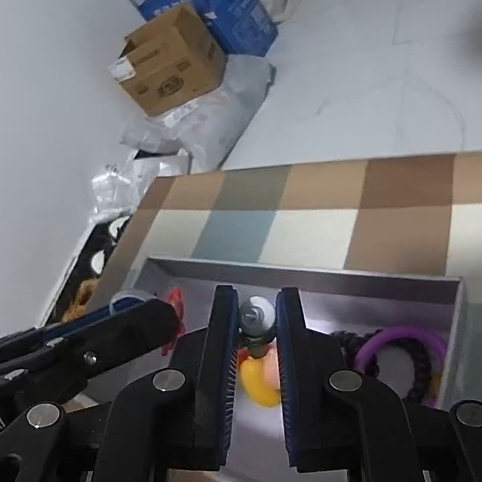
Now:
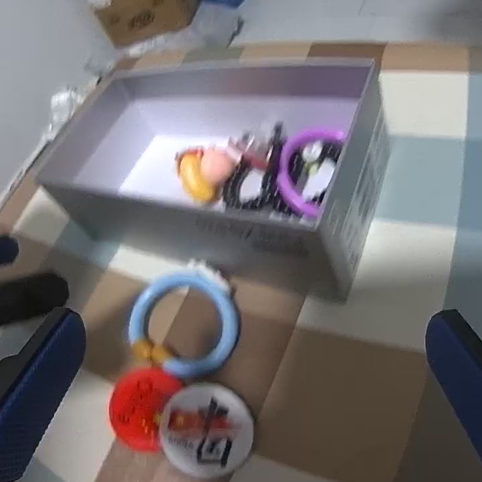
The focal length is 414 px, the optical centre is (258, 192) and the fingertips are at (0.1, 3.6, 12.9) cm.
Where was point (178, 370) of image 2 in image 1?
out of view
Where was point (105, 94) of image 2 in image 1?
[141, 278]
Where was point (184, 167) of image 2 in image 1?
[244, 372]
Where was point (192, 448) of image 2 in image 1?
out of view
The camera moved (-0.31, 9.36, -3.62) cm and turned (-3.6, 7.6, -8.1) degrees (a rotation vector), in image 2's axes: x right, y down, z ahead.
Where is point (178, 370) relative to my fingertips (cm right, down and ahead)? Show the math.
In image 1: out of view, so can't triangulate
Depth by eye ≈ 17.8 cm
Right of the camera ≈ -3.8 cm
Down from the camera ≈ 8.3 cm
Offset = (right, down, depth) − fingertips = (-3.8, 8.3, 17.8) − (0.1, 3.6, 12.9) = (-3.9, 4.7, 4.9) cm
Is that point where the fingertips would close? no
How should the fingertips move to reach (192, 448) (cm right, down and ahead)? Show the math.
In image 1: out of view, so can't triangulate
Depth by eye ≈ 15.0 cm
Right of the camera ≈ -2.8 cm
Down from the camera ≈ 10.9 cm
Offset = (right, down, depth) − fingertips = (-2.8, 10.9, 15.0) − (0.1, 3.6, 12.9) = (-2.9, 7.3, 2.1) cm
Is that point where the fingertips would close? no
